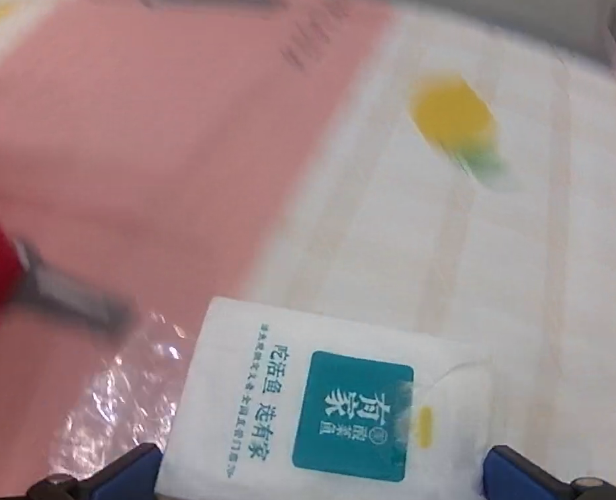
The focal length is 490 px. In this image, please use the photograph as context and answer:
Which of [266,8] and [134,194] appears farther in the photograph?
[266,8]

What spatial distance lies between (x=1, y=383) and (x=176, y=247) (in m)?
0.09

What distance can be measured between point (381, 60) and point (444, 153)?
86 mm

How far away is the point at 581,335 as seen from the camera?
17.8cm

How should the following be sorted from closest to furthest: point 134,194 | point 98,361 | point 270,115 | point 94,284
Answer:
point 98,361, point 94,284, point 134,194, point 270,115

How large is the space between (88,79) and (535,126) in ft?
0.90

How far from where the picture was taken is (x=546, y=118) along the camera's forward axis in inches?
10.42

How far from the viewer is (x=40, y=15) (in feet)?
1.18

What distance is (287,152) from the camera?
237 millimetres

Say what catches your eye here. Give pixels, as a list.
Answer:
- white tissue pack (334, 424)

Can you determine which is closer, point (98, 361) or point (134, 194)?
point (98, 361)

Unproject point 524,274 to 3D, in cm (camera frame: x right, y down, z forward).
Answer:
(9.1, 0.8, 19.6)

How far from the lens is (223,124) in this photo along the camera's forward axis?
25.1 centimetres

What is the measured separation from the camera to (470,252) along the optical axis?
0.20 metres

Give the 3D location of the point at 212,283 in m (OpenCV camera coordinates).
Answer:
(-0.037, 0.012, 0.190)

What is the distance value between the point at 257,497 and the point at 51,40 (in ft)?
1.19

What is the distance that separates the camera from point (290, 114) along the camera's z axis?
256 millimetres

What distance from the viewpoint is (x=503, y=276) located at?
0.640 ft
